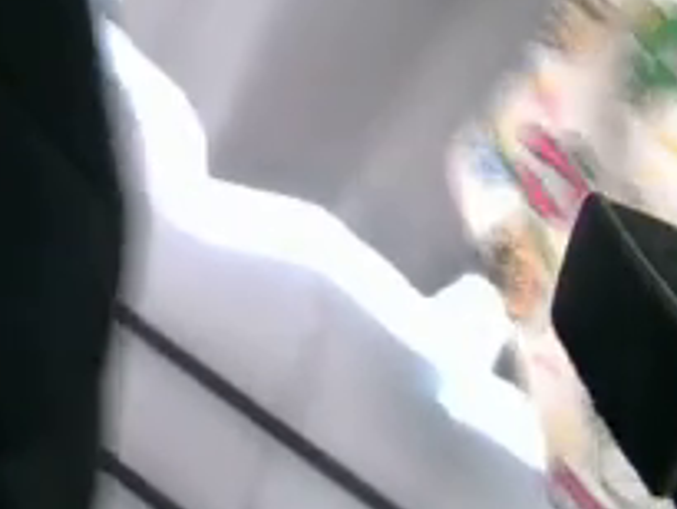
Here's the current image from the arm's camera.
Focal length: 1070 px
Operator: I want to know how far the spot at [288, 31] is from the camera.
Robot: That's 1054 millimetres.
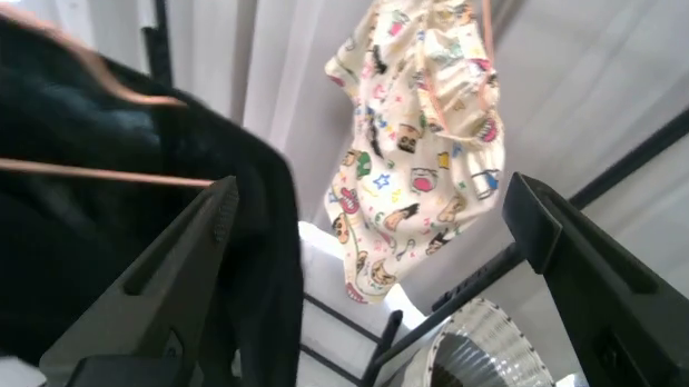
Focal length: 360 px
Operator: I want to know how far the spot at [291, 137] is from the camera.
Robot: That's 1077 millimetres.
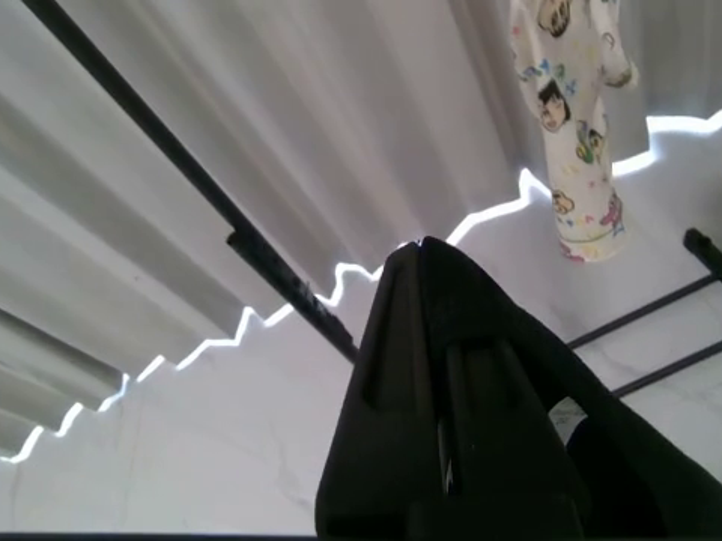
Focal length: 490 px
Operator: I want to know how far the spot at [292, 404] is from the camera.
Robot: That's 1348 millimetres.
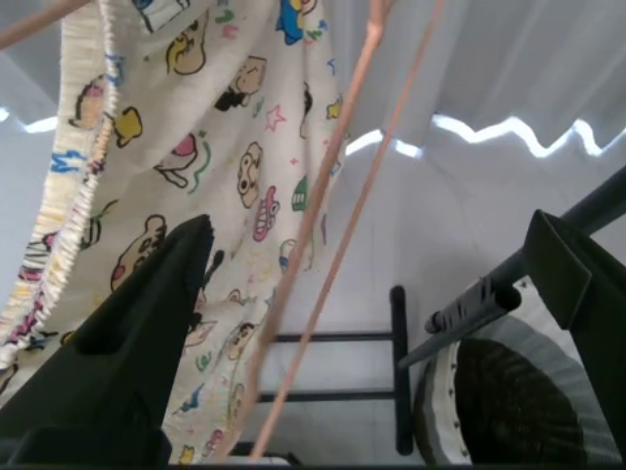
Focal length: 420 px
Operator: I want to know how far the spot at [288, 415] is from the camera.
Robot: That's 1096 millimetres.
